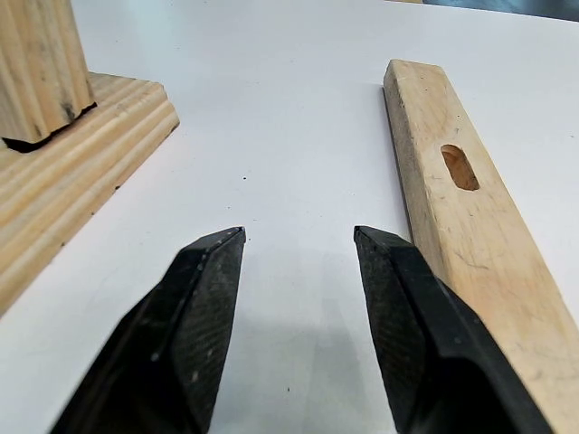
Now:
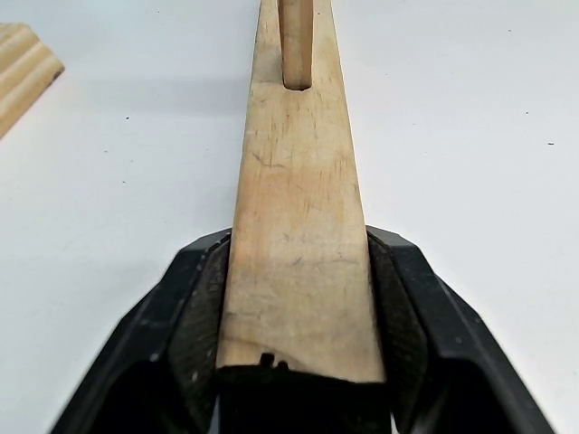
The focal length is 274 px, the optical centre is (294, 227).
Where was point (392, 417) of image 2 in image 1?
on the gripper
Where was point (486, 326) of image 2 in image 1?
on the gripper
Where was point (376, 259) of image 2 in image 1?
on the gripper
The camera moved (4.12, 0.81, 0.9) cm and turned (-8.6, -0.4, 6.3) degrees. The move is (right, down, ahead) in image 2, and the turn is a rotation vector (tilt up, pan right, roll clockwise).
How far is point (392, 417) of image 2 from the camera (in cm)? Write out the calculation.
In image 1: it moves with the camera, so can't triangulate
Depth by eye ≈ 6.2 cm
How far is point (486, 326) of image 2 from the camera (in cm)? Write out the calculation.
In image 1: it moves with the camera, so can't triangulate
Depth by eye ≈ 5.6 cm
